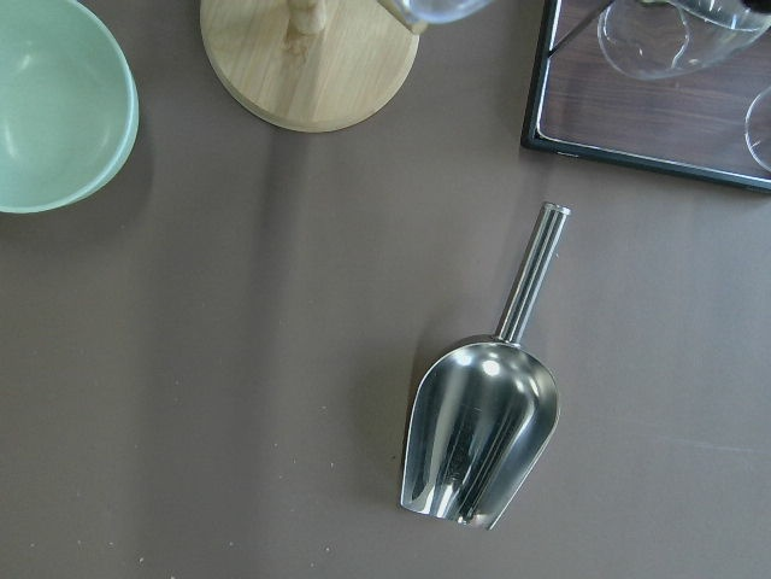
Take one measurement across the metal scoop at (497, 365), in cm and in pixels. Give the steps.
Real size ≈ 7.8 cm
Edges: (459, 342), (558, 402)
Size in pixels = √((558 − 459)² + (402 − 342)²) = 116 px
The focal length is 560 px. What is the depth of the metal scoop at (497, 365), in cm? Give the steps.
Distance = focal length × real size / size in pixels = 560 × 7.8 / 116 = 37.7 cm
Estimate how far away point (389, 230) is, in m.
0.401
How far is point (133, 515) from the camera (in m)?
0.399
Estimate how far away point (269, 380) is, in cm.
40.1
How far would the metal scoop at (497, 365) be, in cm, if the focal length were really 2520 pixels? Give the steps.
Distance = focal length × real size / size in pixels = 2520 × 7.8 / 116 = 169.4 cm
